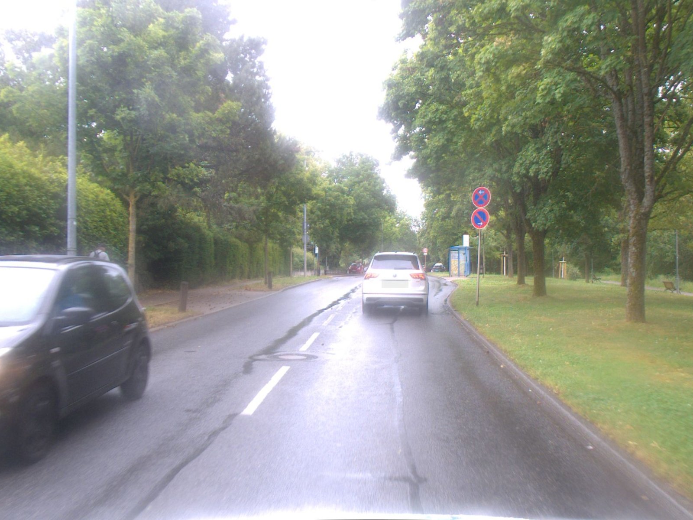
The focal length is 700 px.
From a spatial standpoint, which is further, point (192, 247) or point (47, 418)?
point (192, 247)

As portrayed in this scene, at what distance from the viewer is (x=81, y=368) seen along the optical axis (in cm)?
577

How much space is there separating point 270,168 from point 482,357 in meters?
14.5

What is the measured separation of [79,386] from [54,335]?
0.49m

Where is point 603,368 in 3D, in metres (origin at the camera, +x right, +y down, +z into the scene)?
(3.06, 1.24, 8.23)

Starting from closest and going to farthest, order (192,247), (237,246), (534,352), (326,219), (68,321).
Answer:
(68,321) → (534,352) → (192,247) → (237,246) → (326,219)

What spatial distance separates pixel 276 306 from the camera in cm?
2117

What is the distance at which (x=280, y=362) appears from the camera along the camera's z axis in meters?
10.1

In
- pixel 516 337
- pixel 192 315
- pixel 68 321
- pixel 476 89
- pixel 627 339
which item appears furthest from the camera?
pixel 192 315

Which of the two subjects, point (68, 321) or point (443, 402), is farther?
point (443, 402)

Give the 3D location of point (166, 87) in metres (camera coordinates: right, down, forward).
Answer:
(-3.85, -3.51, 15.04)

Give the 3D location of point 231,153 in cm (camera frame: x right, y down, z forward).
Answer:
(-397, -353, 2435)

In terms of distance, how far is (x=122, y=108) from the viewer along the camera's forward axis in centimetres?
1610

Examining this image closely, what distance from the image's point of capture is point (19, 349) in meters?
5.53

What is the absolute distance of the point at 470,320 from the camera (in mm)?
16015

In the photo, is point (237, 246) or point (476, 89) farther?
point (237, 246)

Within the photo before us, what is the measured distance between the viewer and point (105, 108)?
15361mm

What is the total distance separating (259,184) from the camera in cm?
2764

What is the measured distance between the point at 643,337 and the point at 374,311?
308 inches

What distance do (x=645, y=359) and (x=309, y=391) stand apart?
14.4 feet

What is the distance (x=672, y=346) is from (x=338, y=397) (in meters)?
5.49

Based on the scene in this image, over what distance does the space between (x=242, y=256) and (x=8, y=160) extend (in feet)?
76.3

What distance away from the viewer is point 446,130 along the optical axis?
2175 cm
